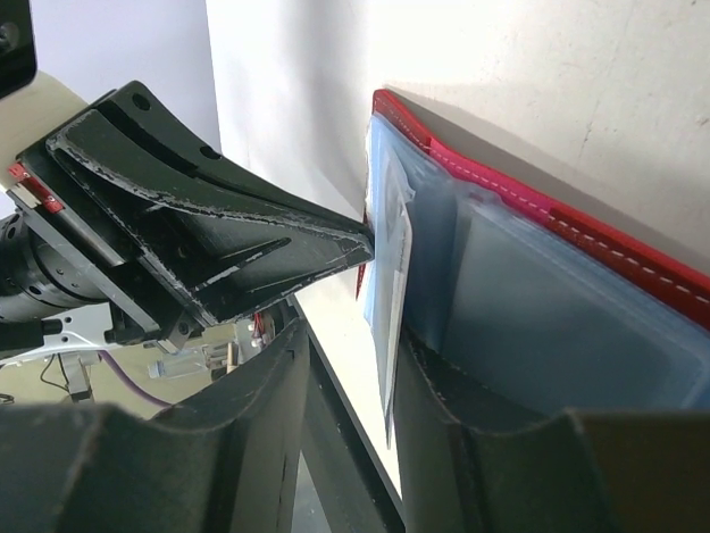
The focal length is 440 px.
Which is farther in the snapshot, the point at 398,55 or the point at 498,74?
the point at 398,55

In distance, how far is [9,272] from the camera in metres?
0.206

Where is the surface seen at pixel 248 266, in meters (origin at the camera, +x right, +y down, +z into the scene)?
(-0.048, 0.000, 0.197)

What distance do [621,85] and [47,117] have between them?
196 mm

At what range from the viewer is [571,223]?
93mm

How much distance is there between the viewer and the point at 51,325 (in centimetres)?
38.8

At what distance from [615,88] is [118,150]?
15.8 cm

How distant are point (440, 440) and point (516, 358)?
0.164ft

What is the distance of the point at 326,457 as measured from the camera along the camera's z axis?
34.1cm

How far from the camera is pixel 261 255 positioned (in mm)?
188

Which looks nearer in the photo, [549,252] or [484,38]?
[549,252]

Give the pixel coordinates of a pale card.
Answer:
[392,281]

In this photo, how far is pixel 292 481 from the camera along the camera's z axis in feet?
0.351

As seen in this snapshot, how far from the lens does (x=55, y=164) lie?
0.157 metres

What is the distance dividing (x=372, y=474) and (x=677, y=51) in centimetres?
25.3

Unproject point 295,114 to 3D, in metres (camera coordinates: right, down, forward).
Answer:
(-0.037, -0.095, 0.277)

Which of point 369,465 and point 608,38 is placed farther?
point 369,465

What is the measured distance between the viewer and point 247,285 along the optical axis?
20.5 cm
